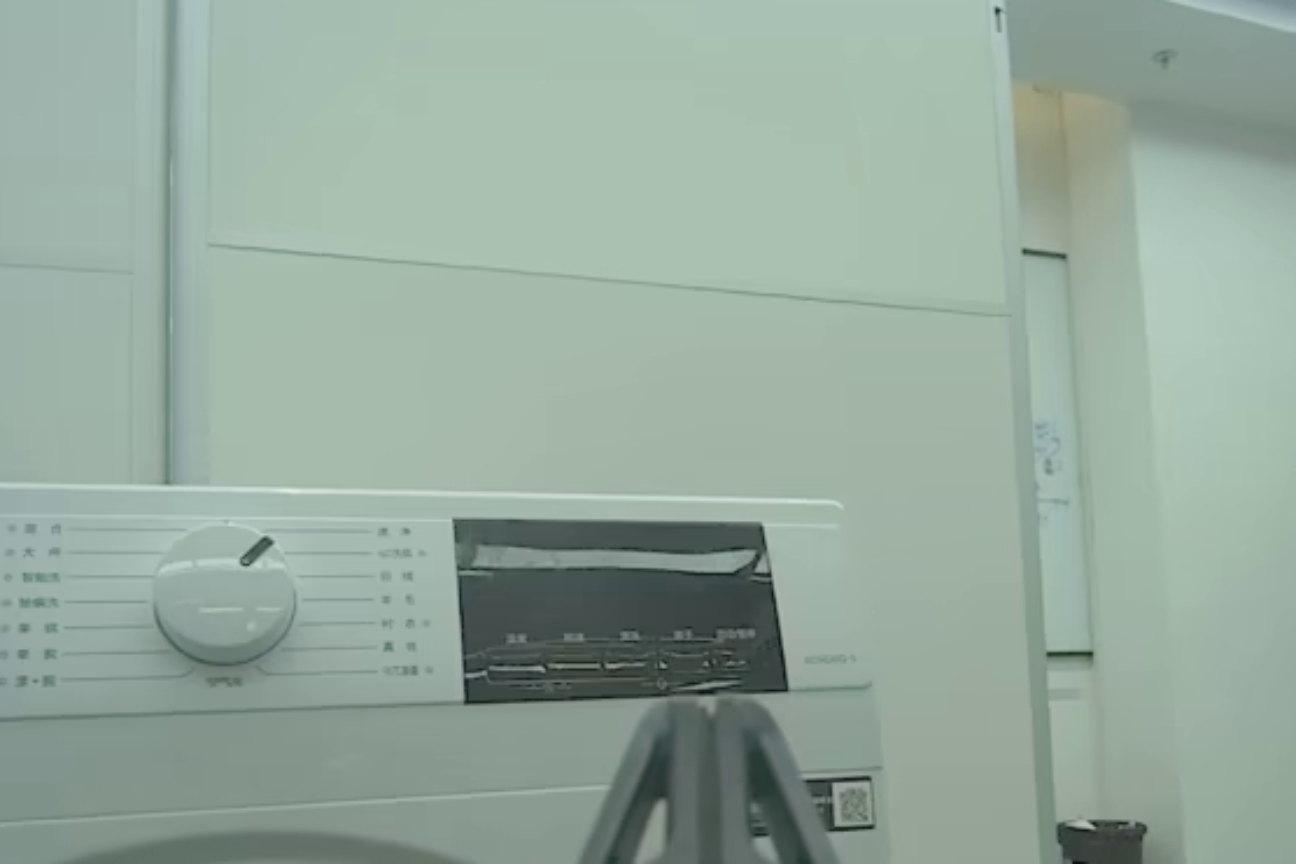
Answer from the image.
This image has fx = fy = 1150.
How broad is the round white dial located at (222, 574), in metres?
About 0.050 m.
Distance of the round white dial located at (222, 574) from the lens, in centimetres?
The depth is 42.5 cm.
